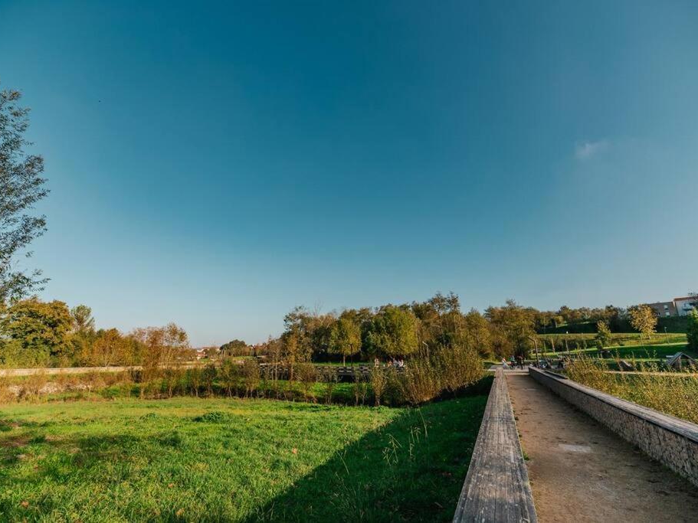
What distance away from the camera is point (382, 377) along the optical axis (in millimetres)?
18369

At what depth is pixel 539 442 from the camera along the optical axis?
20.9 feet

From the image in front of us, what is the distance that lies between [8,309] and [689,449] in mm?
16356

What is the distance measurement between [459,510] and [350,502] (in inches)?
111

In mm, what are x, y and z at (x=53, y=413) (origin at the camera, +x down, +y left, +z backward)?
(7879, 15256, -16320)

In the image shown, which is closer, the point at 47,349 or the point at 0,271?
the point at 0,271

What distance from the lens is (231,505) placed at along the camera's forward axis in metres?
4.76

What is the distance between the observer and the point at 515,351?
145 ft

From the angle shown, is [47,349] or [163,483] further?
[47,349]

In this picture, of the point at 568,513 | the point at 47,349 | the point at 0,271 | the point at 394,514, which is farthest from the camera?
the point at 47,349

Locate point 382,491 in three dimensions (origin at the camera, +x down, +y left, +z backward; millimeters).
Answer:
(3510, -509, -4887)

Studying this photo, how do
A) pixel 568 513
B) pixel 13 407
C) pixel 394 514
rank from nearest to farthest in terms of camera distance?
pixel 568 513 < pixel 394 514 < pixel 13 407

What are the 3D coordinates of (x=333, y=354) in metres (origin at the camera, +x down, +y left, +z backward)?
(15.60, 2.59, -53.41)

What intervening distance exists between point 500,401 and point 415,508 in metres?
6.34

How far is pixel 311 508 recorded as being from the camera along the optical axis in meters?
4.69

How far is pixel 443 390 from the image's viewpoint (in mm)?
17403

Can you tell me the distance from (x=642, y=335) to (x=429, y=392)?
55.3m

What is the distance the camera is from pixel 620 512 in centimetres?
339

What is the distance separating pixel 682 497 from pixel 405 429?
24.1 ft

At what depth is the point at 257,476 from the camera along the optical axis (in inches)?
244

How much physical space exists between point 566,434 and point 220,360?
86.9 ft

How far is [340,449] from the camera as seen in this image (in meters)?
8.28

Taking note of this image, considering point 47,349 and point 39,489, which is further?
point 47,349
